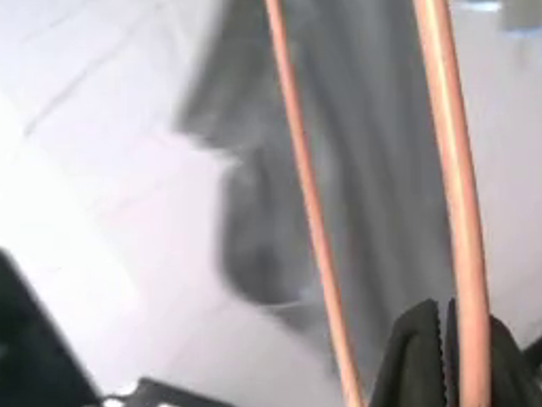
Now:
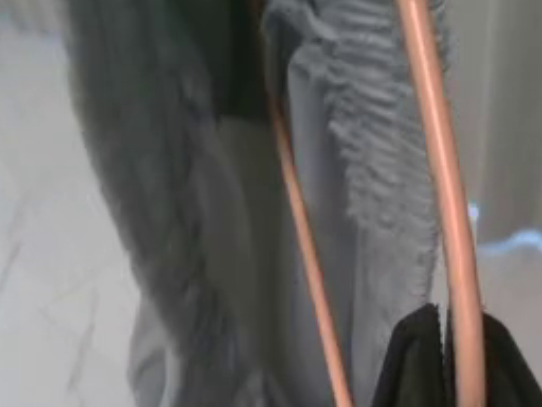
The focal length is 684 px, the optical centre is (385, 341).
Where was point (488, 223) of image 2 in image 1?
out of view
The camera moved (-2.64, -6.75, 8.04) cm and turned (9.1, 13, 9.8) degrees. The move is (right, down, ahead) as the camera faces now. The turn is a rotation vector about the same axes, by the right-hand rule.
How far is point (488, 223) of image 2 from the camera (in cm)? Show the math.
In image 1: out of view, so can't triangulate
Depth ~ 158.6 cm
